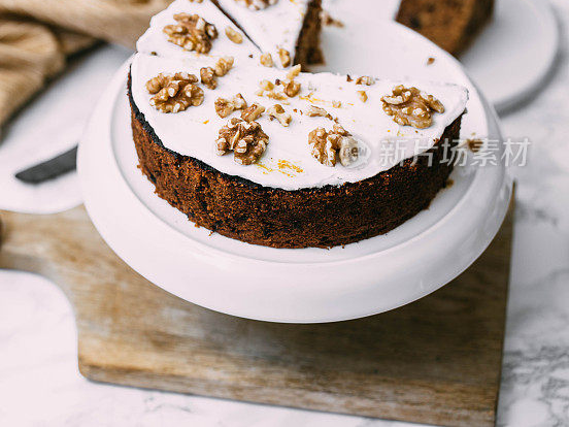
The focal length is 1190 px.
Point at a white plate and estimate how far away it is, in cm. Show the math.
Pixel: (306, 267)
Opposite edges: (99, 230), (510, 190)
Span in the image = √((510 − 99)² + (230 − 190)²) = 413 px
Real span ≈ 24.7 cm
Depth = focal length × real span ÷ span in the image = 1190 × 24.7 ÷ 413 = 71.2 cm
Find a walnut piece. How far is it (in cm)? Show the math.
Pixel: (410, 106)
Opposite edges: (380, 100), (442, 112)
Span in the image = √((442 − 380)² + (112 − 100)²) = 63 px
Real span ≈ 3.7 cm
Depth = focal length × real span ÷ span in the image = 1190 × 3.7 ÷ 63 = 69.9 cm
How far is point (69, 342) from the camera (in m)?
0.822
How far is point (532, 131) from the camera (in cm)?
93.0
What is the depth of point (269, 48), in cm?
74.0
